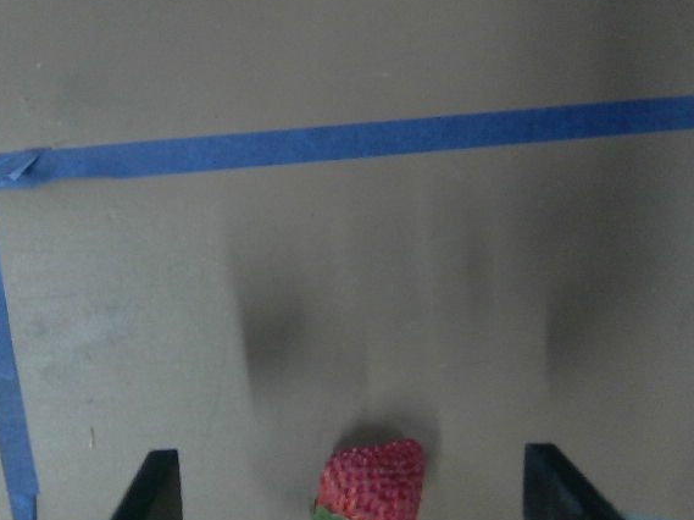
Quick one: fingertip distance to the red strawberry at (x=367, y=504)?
~0.013m.
